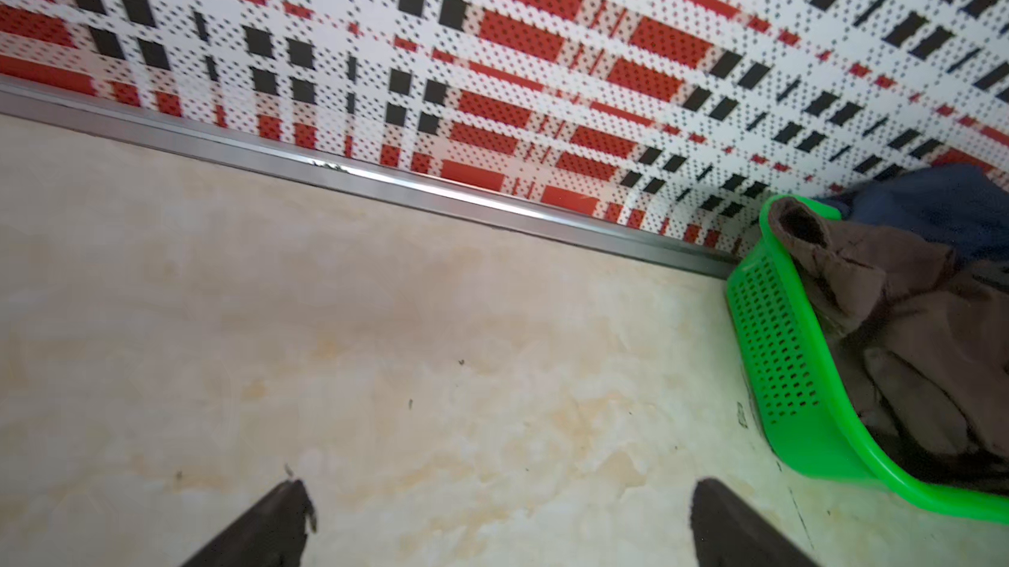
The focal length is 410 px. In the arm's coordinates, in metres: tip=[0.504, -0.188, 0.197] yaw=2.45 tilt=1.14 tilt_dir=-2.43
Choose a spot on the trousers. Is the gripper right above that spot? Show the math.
Trousers: pixel (945, 341)
Spot straight below the gripper: (393, 560)
Error right in the image ≈ 0.420 m
Error up in the image ≈ 0.142 m
Image right, in the arm's axes = (cos(yaw), sin(yaw)) = (cos(2.45), sin(2.45)) = (-0.770, 0.638)
Image up, in the arm's axes = (-sin(yaw), cos(yaw)) = (-0.638, -0.770)
Move = error right × image right + error up × image up = 0.420 × (-0.770, 0.638) + 0.142 × (-0.638, -0.770) = (-0.414, 0.159) m
Goal = tip + move = (0.504, -0.188) + (-0.414, 0.159) = (0.090, -0.029) m
Distance to move = √((-0.414)² + 0.159²) = 0.443 m
Lined up (within 0.02 m)? 0.443 ≥ 0.02, so no
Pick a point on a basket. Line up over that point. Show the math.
Basket: pixel (787, 353)
Spot straight below the gripper: (393, 560)
Error right in the image ≈ 0.297 m
Error up in the image ≈ 0.135 m
Image right, in the arm's axes = (cos(yaw), sin(yaw)) = (cos(2.45), sin(2.45)) = (-0.770, 0.638)
Image up, in the arm's axes = (-sin(yaw), cos(yaw)) = (-0.638, -0.770)
Move = error right × image right + error up × image up = 0.297 × (-0.770, 0.638) + 0.135 × (-0.638, -0.770) = (-0.315, 0.086) m
Goal = tip + move = (0.504, -0.188) + (-0.315, 0.086) = (0.189, -0.102) m
Distance to move = √((-0.315)² + 0.086²) = 0.327 m
Lined up before the move (within 0.02 m)? 0.327 ≥ 0.02, so no
